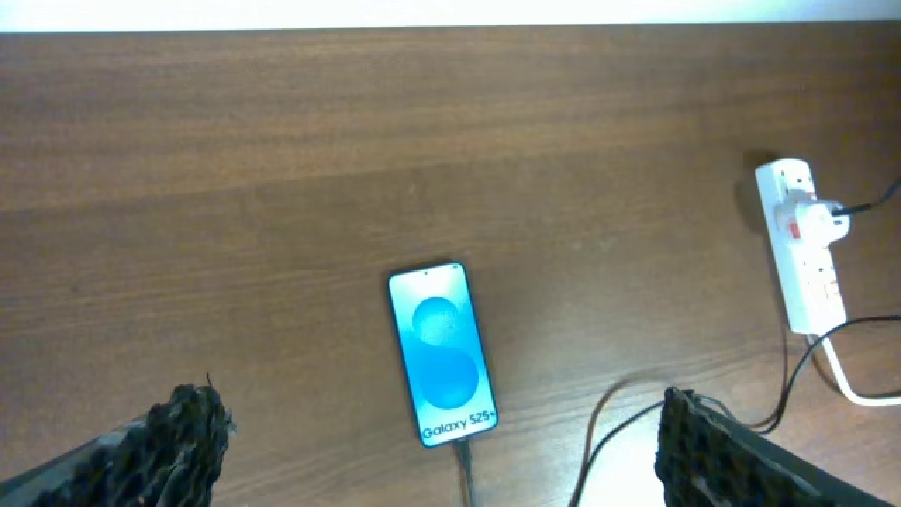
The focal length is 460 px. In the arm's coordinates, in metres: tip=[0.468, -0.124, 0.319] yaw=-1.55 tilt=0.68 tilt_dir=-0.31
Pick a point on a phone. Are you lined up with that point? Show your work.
Phone: at (452, 395)
Going straight down, the gripper lands at: (355, 355)
Error right in the picture ≈ 0.088 m
Error up in the picture ≈ -0.034 m
Picture right, in the arm's axes = (cos(yaw), sin(yaw)) = (cos(-1.55), sin(-1.55)) = (0.021, -1.000)
Picture up, in the arm's axes = (-sin(yaw), cos(yaw)) = (1.000, 0.021)
Move = error right * picture right + error up * picture up = 0.088 * (0.021, -1.000) + (-0.034) * (1.000, 0.021) = (-0.032, -0.089) m
Target = tip + move = (0.468, -0.124) + (-0.032, -0.089) = (0.436, -0.213) m
Distance to move = sqrt((-0.032)^2 + (-0.089)^2) = 0.095 m
Lined up (within 0.02 m)? 0.095 >= 0.02, so no
